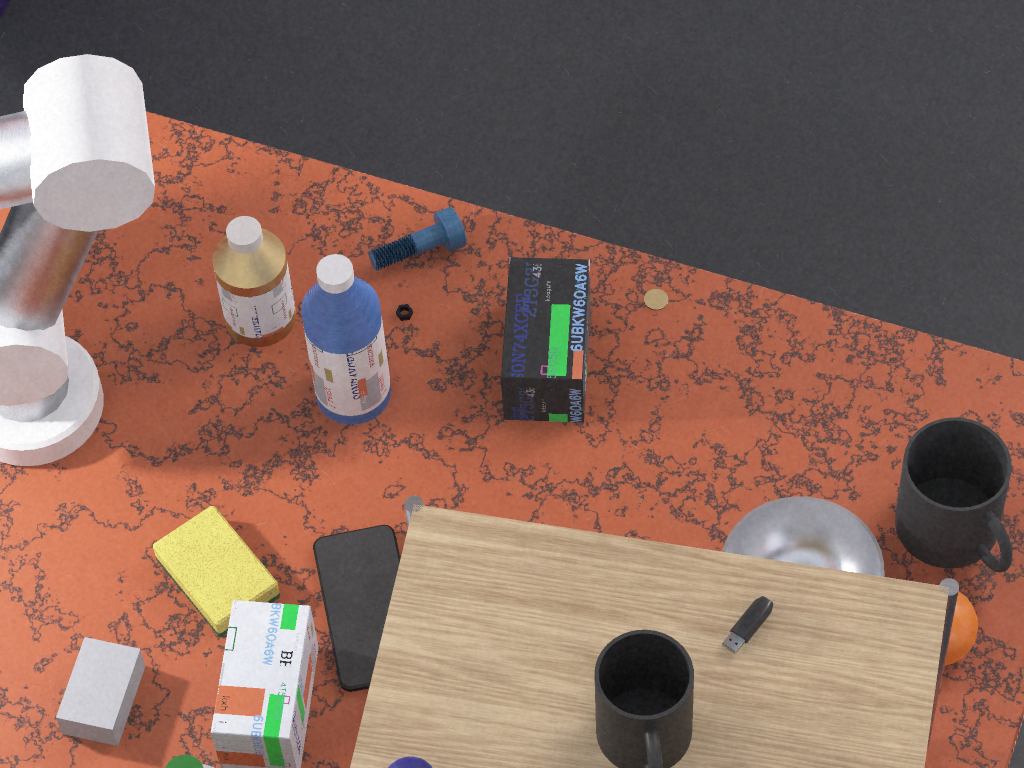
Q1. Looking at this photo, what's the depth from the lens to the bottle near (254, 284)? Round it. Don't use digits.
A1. two hundred sixty centimetres

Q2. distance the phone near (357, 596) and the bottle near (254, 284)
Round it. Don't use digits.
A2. twenty-eight centimetres

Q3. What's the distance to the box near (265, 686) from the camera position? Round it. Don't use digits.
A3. two hundred forty-three centimetres

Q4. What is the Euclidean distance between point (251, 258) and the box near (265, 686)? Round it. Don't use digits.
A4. thirty-nine centimetres

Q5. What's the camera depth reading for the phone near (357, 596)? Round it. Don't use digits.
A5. two hundred fifty-four centimetres

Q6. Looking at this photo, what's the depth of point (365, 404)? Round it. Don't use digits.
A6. two hundred sixty-two centimetres

